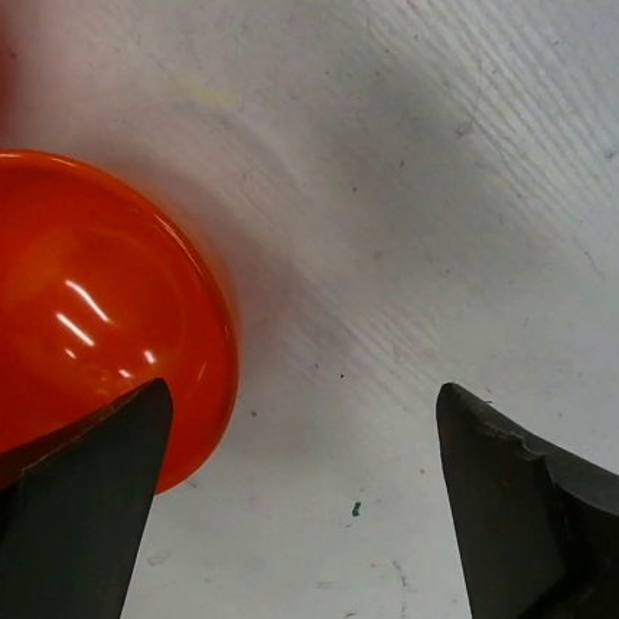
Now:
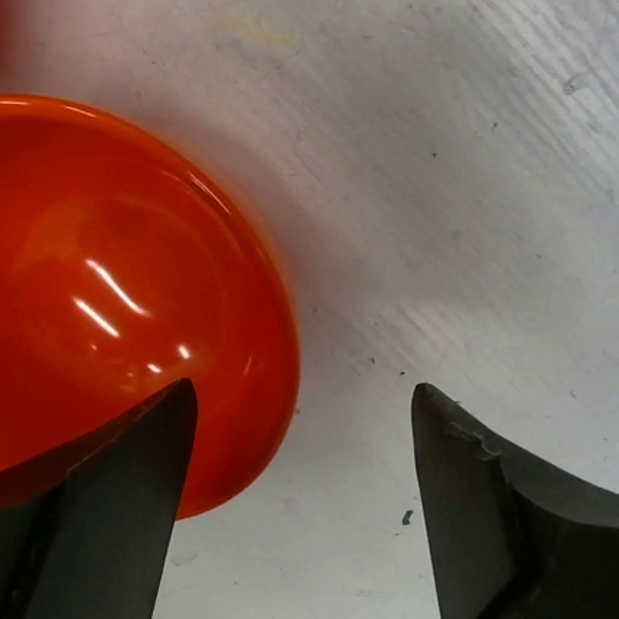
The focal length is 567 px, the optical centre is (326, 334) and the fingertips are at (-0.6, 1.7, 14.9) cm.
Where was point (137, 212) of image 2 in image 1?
[110, 241]
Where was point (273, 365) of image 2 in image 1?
[219, 371]
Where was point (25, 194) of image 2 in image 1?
[16, 227]
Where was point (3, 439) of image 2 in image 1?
out of view
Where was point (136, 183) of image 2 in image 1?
[108, 218]
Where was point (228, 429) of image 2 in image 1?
[184, 428]
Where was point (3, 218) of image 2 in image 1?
out of view
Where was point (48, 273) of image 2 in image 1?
[34, 293]
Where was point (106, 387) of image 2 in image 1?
[82, 389]
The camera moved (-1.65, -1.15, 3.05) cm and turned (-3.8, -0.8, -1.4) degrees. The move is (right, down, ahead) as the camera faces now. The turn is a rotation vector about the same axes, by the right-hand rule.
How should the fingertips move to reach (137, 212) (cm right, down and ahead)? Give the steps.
Match in image 1: (110, 241)
Lens distortion: small, but the point shifts too little to triangulate reliably
Depth ≈ 15.4 cm
Right of the camera = (x - centre x) · depth / focal length = (137 - 326) · 15.4 / 567 = -5.1 cm
Down from the camera = (y - centre y) · depth / focal length = (212 - 334) · 15.4 / 567 = -3.3 cm
Offset = (right, down, depth) - fingertips = (-5.1, -3.3, 15.4) - (-0.6, 1.7, 14.9) = (-4.5, -5.0, 0.5) cm
Is that point where the fingertips would close? no
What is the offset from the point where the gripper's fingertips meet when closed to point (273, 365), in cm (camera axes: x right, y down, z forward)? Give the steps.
Match in image 1: (219, 371)
Lens distortion: small
With the camera's turn undone = (219, 371) rotated by (3.8, 0.8, 1.4) degrees = (227, 331)
Parallax in x = 227 - 273 = -46 px
Pixels from centre = 227 - 326 = -99 px
Depth = (focal length · move right - pixels from centre · move ahead) / parallax = (567 · (-1.65) - (-99) · 3.05) / (-46) = (-935.55 - (-301.95)) / (-46) = -633.6 / (-46) = 13.8 cm
Right of the camera = (x - centre x) · depth / focal length = (273 - 326) · 13.8 / 567 = -1.3 cm
Down from the camera = (y - centre y) · depth / focal length = (365 - 334) · 13.8 / 567 = 0.8 cm
Offset = (right, down, depth) - fingertips = (-1.3, 0.8, 13.8) - (-0.6, 1.7, 14.9) = (-0.7, -0.9, -1.1) cm
Is that point where the fingertips would close? maybe
